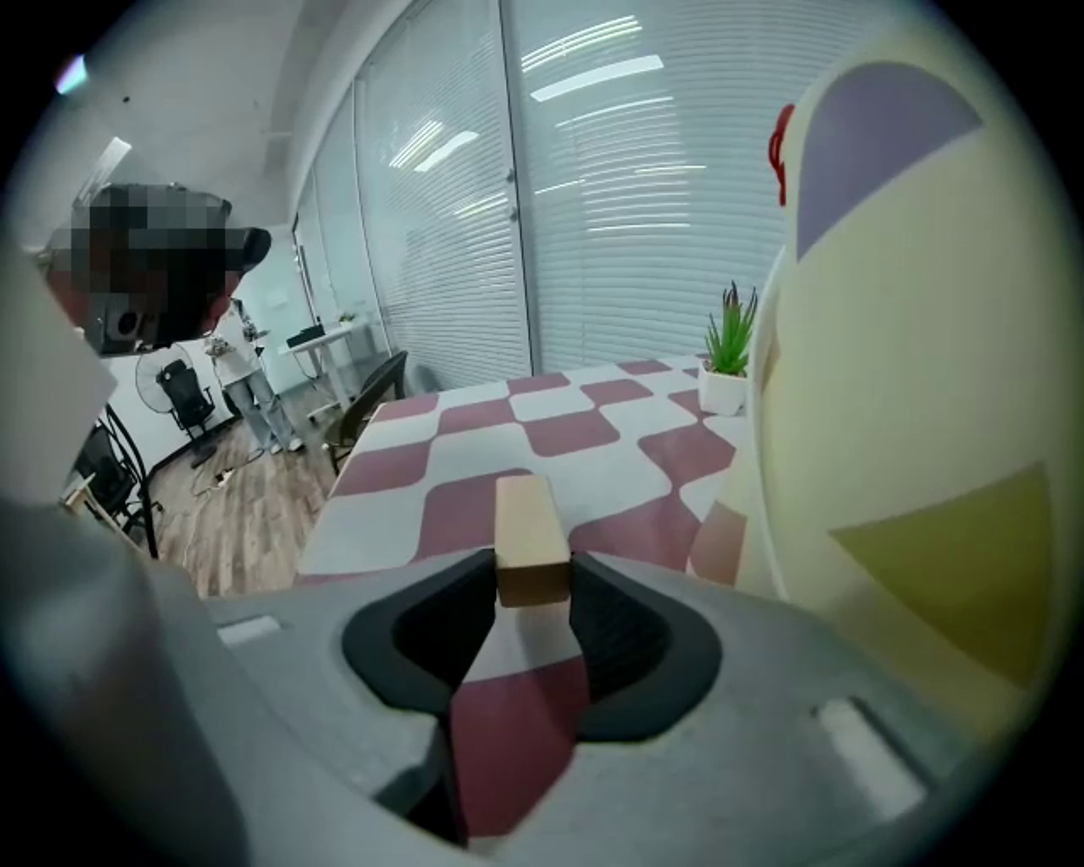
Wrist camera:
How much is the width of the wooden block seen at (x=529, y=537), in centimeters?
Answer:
3.3
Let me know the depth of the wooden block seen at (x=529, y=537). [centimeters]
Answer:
11.6
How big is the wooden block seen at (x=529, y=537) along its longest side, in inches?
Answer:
2.6
